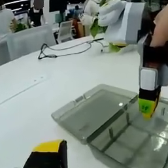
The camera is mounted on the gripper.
The spot at pixel (91,123) and the box at (137,144) sit about 93 mm from each other.
The box at (137,144) sits 213 mm from the camera.
The camera is separated from the spot at pixel (101,29) by 652 mm.
Measured from the camera, the closer of the spot at pixel (23,32) and the spot at pixel (63,1) is the spot at pixel (23,32).
From the viewpoint of this photo, the spot at pixel (27,84) is 527 mm away.
The real-world distance between the spot at pixel (23,32) and the spot at pixel (145,121) is approximately 1160 mm.
